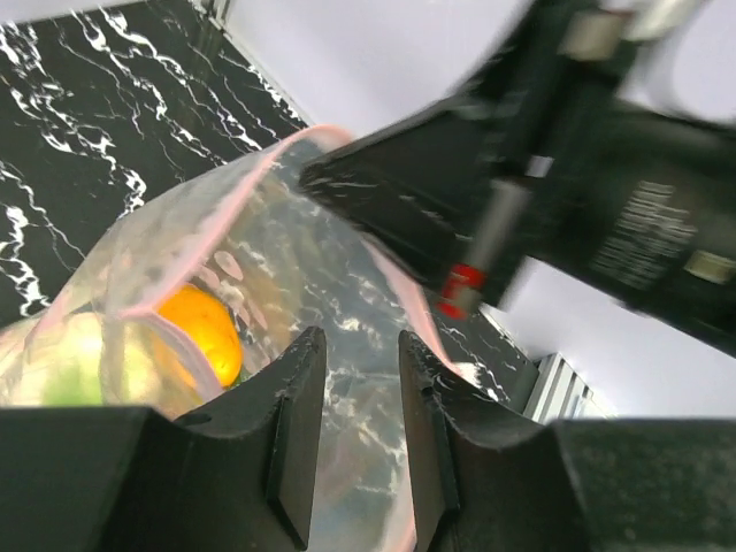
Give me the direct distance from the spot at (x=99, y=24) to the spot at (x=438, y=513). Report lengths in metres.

roughly 0.636 m

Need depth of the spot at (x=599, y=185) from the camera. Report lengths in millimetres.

I'd estimate 126 mm.

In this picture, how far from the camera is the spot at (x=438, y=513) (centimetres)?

7.7 cm, roughly.

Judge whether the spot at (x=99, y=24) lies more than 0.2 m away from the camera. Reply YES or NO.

YES.

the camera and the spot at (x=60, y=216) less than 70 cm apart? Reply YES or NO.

YES.

